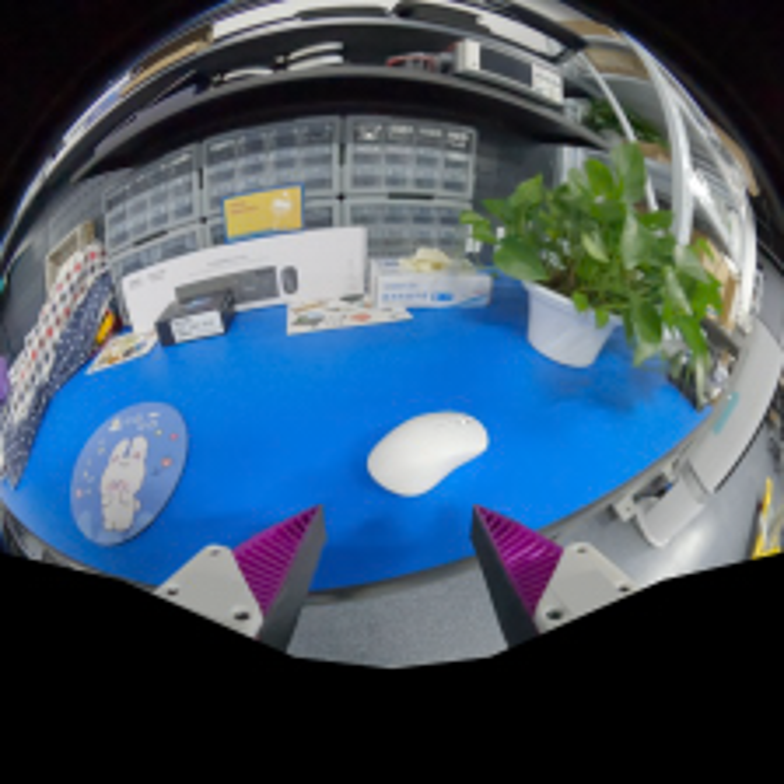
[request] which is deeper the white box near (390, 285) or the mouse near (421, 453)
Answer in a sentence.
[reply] Comparing how far the white box near (390, 285) and the mouse near (421, 453) are from the camera, the farther is the white box.
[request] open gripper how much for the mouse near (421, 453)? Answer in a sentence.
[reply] The real-world width of the mouse near (421, 453) is close to 6.1 cm.
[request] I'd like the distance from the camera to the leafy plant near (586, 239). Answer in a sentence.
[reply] From where the picture was taken, the leafy plant near (586, 239) is about 24.9 cm away.
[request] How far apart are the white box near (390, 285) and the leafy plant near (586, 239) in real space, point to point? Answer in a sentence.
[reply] The Euclidean distance from the white box near (390, 285) to the leafy plant near (586, 239) measures 33.2 cm.
